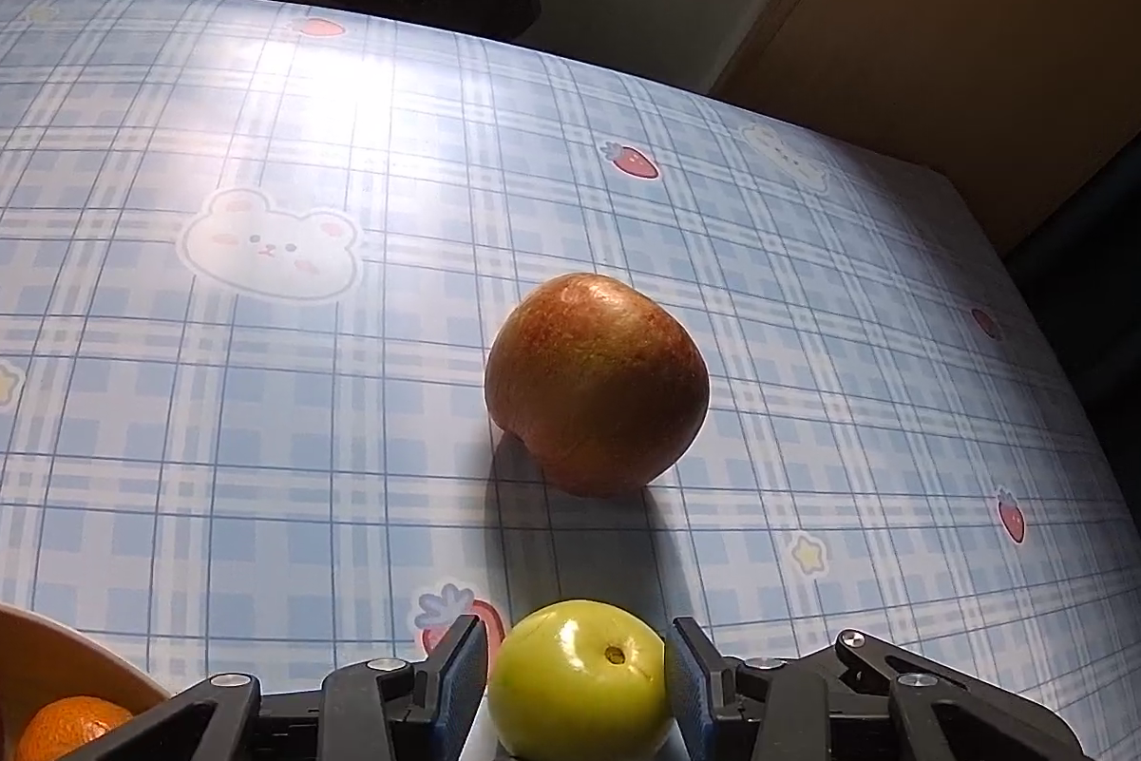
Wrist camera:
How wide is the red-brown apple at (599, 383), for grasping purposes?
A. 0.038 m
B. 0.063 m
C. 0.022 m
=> B.
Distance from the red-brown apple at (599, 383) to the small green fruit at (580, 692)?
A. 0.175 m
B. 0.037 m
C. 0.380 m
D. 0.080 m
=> D.
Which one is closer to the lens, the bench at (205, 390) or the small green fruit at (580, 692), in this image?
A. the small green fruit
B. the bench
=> A.
